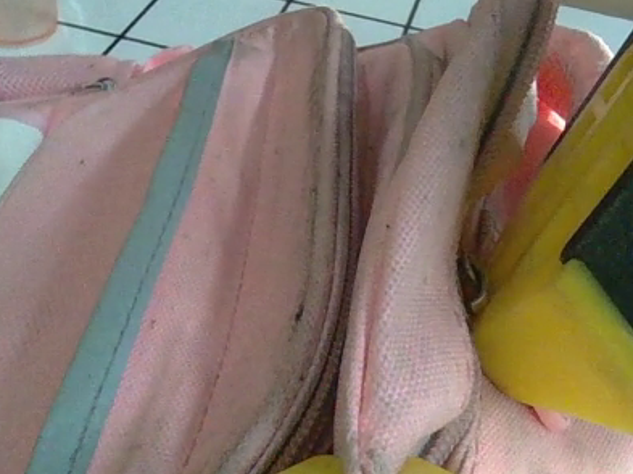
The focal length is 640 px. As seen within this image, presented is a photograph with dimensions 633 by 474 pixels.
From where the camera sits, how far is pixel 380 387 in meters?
0.082

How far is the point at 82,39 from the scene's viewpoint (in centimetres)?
48.1

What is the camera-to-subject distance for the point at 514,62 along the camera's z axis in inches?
4.39

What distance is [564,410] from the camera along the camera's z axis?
103 mm

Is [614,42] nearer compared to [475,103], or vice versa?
[475,103]

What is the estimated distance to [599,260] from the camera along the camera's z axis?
0.261 feet

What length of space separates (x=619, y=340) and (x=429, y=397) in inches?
1.05

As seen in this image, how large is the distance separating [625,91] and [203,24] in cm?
44.4

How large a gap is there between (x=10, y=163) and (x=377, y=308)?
23.7cm

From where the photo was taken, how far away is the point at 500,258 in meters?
0.119

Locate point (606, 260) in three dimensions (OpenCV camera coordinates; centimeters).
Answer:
(3.7, 0.3, 7.9)

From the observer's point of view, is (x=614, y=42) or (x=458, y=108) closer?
(x=458, y=108)

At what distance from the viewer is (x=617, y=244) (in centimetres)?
7.8

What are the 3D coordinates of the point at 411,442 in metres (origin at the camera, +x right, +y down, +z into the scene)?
(0.012, 0.027, 0.082)

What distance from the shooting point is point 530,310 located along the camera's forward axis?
92 millimetres

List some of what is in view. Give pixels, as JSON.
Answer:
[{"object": "student bag", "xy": [202, 355]}]
